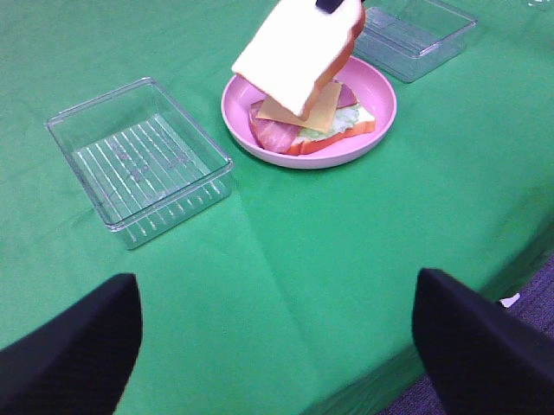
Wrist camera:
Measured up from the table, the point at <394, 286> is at 0 mm.
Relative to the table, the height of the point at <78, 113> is 43 mm.
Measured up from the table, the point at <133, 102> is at 29 mm.
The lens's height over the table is 358 mm.
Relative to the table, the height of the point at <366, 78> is 22 mm.
